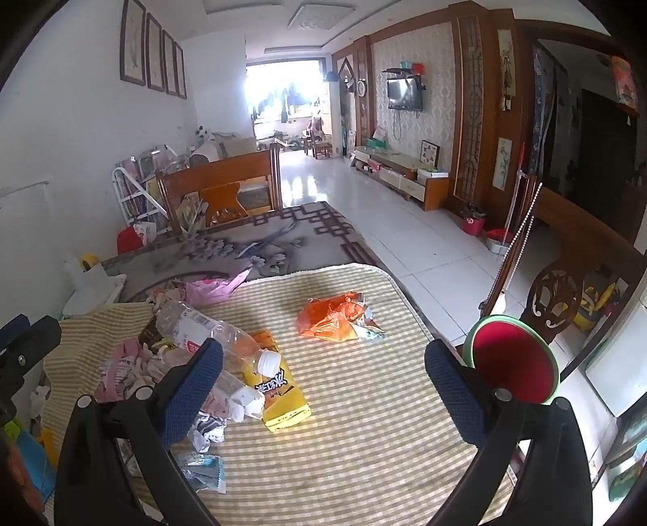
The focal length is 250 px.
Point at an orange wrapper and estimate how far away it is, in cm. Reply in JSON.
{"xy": [340, 318], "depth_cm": 33.2}
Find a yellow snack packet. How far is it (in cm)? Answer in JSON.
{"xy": [286, 406], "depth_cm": 24.5}
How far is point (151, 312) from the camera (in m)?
0.418
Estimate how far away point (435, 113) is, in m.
2.186
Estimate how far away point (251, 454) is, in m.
0.224
